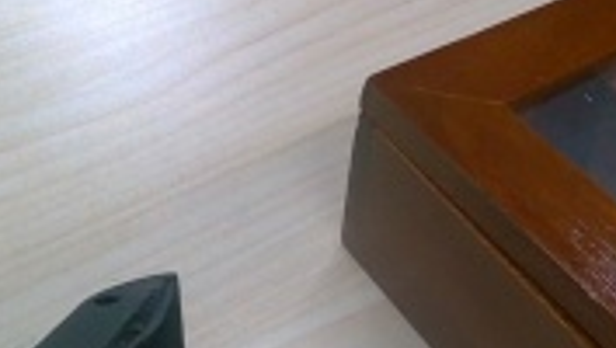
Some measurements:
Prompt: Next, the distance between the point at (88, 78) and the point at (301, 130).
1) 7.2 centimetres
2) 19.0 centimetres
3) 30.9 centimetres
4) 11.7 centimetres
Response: 1

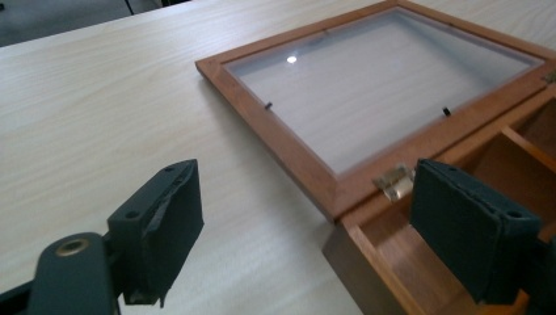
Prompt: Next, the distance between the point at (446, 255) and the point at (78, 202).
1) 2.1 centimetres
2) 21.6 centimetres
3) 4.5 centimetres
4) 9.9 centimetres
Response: 2

